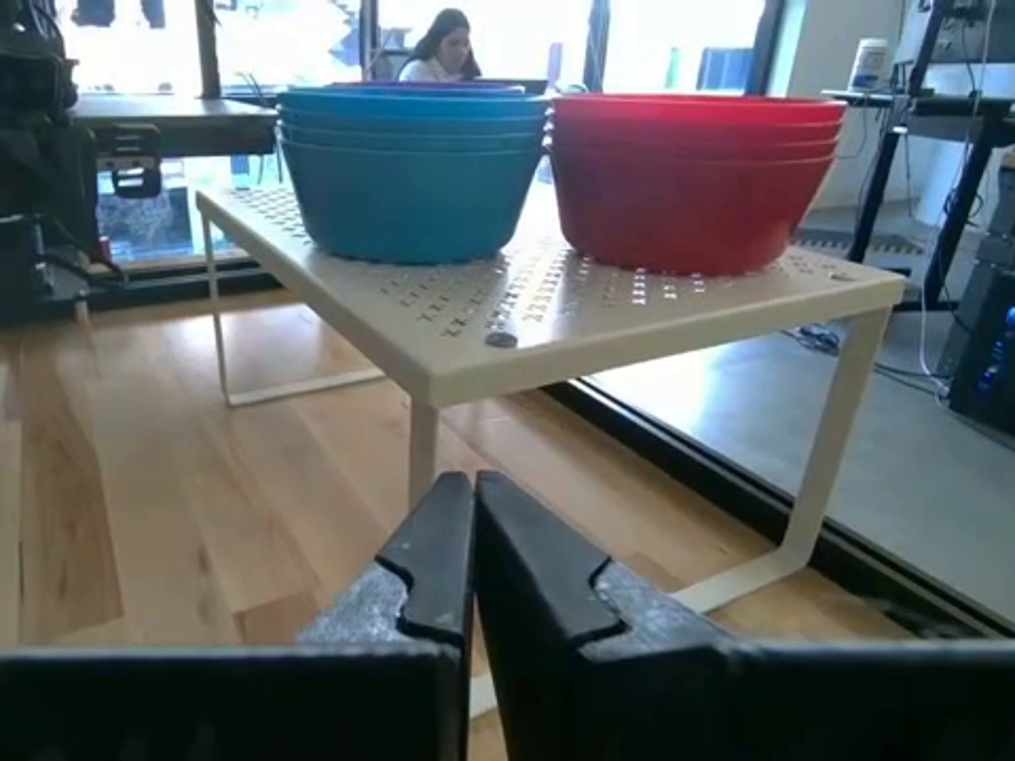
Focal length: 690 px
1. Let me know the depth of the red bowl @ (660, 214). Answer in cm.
Close to 27.3 cm.
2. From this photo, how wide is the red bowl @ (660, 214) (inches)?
Probably around 1.8 in.
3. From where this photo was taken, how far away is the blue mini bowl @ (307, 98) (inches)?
The camera is 10.7 in from the blue mini bowl @ (307, 98).
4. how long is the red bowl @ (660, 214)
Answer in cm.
It measures roughly 9.9 cm.
